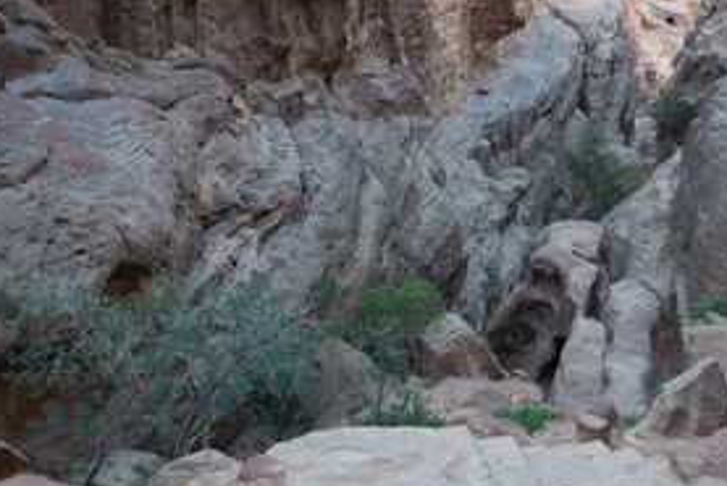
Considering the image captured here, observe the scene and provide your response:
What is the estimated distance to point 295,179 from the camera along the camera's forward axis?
1863cm

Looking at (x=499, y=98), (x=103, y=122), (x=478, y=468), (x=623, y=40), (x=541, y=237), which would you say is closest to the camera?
(x=478, y=468)

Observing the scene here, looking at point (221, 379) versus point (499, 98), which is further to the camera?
point (499, 98)

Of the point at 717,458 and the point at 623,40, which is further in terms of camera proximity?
the point at 623,40

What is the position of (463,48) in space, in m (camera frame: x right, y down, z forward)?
(3.30, -6.42, 33.86)

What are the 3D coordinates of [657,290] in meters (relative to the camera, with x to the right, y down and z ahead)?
(5.77, 0.94, 20.01)

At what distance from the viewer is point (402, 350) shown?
17755 mm

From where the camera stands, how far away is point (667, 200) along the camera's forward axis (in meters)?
30.9

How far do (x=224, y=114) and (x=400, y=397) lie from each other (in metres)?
5.72

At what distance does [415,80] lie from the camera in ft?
90.8

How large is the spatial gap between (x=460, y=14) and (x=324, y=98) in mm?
11638

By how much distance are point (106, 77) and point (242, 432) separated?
19.5 ft

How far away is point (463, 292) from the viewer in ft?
82.8

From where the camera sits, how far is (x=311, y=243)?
18294 millimetres

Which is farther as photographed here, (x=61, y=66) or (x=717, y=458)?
(x=61, y=66)

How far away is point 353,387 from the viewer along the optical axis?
16.1 meters

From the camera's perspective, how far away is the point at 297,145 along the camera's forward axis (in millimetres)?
20931

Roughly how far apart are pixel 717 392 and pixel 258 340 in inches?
226

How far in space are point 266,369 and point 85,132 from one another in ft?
13.6

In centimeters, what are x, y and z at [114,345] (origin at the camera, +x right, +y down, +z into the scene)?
(-277, 113, 1221)

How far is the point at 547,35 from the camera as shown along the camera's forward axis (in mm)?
39086

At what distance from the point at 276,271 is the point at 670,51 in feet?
144

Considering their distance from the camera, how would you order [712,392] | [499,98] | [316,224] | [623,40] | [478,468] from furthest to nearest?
[623,40] → [499,98] → [316,224] → [712,392] → [478,468]
